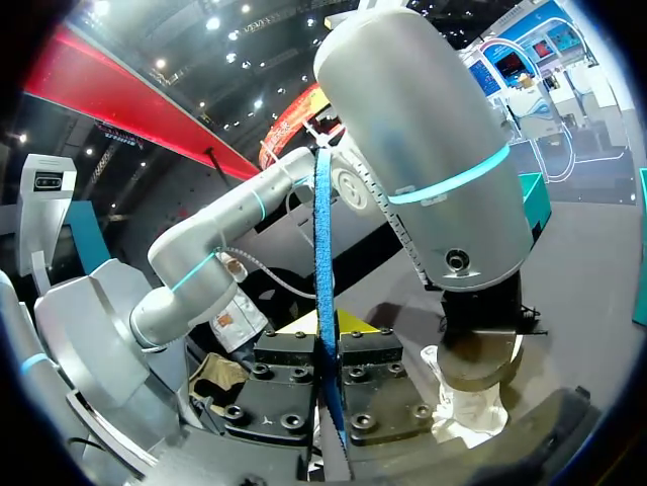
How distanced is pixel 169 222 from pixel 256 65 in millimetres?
5134

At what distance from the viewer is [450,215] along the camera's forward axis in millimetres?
100

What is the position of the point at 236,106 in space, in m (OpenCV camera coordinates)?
(-2.634, -3.607, 4.972)

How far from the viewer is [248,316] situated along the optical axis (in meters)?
1.302

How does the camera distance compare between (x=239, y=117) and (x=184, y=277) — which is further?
(x=239, y=117)

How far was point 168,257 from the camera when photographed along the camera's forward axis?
31.1cm

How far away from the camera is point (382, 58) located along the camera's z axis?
7.8 cm

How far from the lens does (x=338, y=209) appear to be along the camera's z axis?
2.668 meters

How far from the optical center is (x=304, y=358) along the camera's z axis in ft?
0.241

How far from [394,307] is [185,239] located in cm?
63.5

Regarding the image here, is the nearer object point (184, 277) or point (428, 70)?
point (428, 70)

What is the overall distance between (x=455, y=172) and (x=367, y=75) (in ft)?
0.217

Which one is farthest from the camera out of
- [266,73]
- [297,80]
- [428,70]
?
[297,80]

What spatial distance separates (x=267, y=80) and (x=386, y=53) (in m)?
6.477

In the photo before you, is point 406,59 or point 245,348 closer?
point 406,59

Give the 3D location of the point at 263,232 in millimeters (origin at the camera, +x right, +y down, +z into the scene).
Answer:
(-810, -8, 2608)

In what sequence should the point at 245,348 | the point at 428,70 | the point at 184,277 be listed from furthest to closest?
the point at 245,348 → the point at 184,277 → the point at 428,70

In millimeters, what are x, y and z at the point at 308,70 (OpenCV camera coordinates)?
(-578, -4885, 5092)

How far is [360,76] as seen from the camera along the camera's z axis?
0.089m

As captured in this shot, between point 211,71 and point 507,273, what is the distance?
5.840 meters

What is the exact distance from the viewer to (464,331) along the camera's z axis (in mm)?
139

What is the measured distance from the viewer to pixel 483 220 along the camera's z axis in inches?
3.60

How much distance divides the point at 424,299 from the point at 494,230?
0.584 meters
